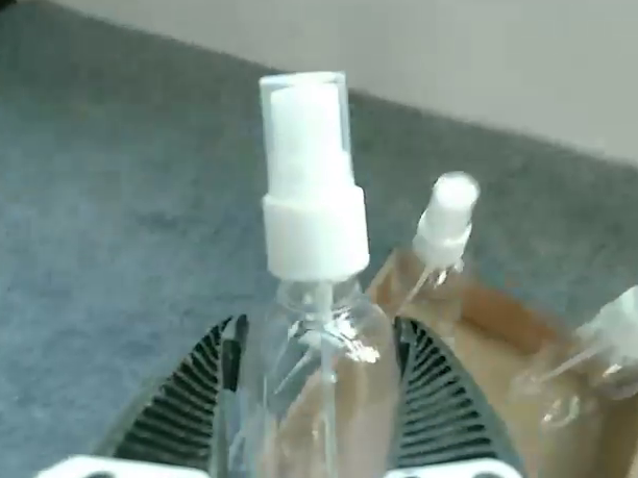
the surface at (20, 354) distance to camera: 310 millimetres
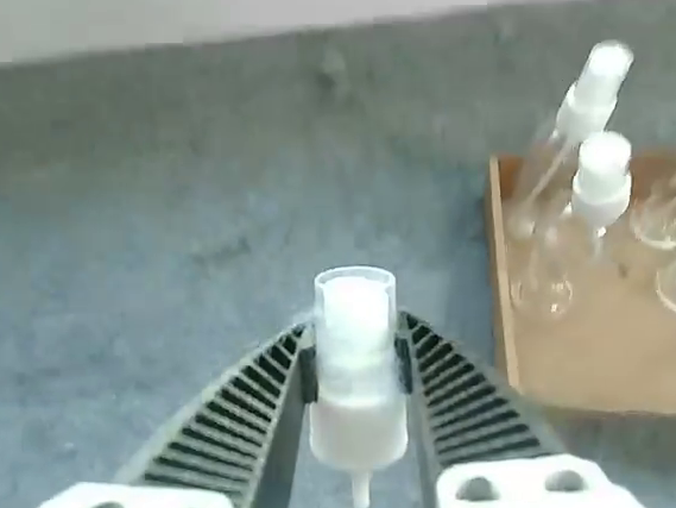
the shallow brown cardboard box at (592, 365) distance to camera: 308 millimetres
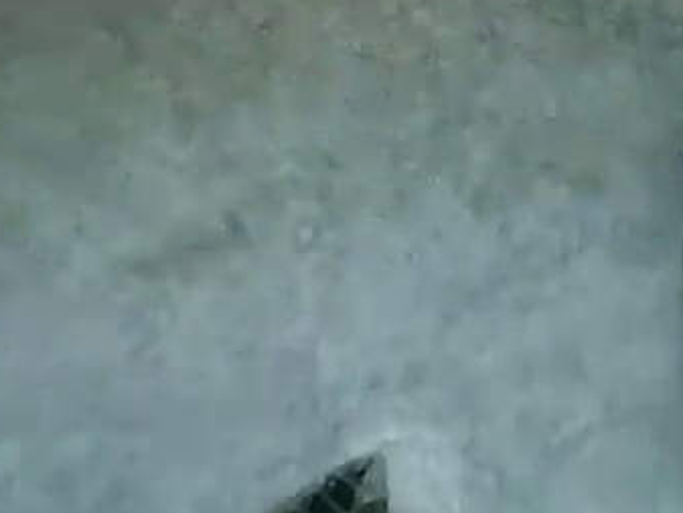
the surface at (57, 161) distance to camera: 330 millimetres
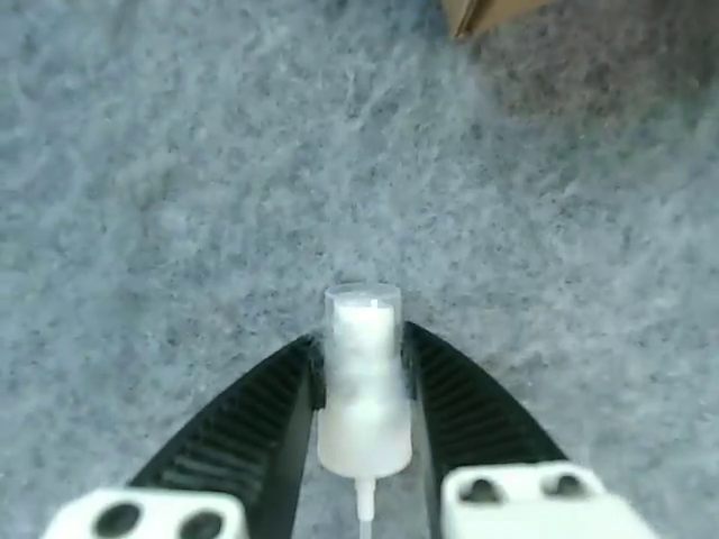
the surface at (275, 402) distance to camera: 105 millimetres
